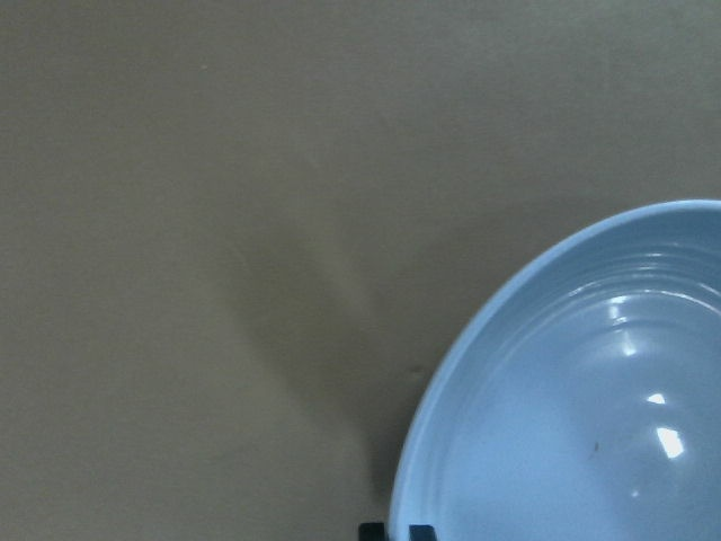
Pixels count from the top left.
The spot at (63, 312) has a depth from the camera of 14.3 centimeters.
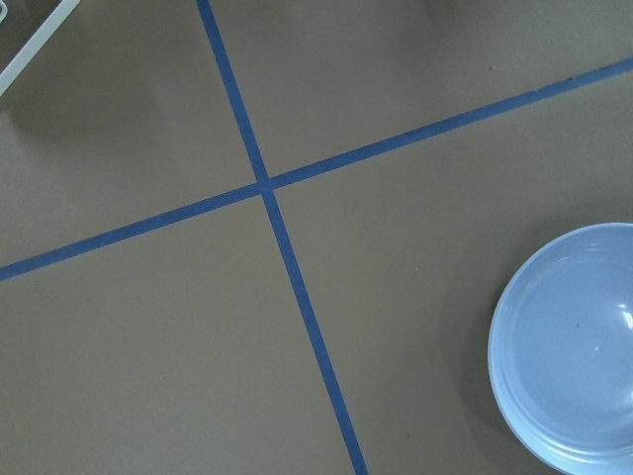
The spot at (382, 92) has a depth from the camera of 37.1 centimeters.
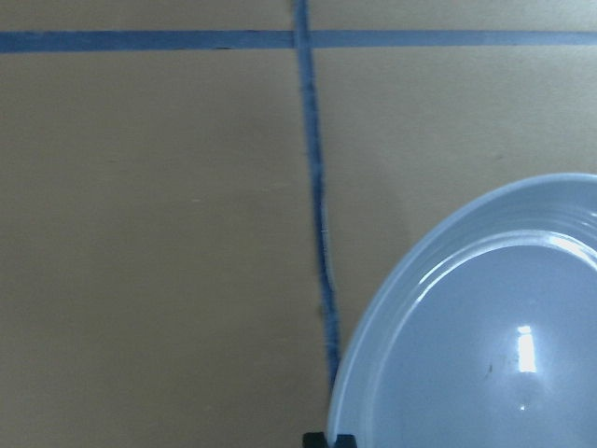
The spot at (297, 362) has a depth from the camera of 24.6 centimeters.
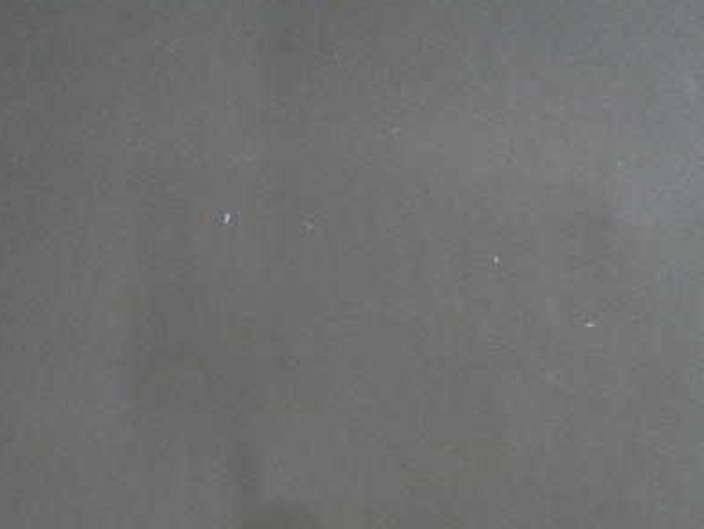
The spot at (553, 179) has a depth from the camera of 21.9 centimeters.
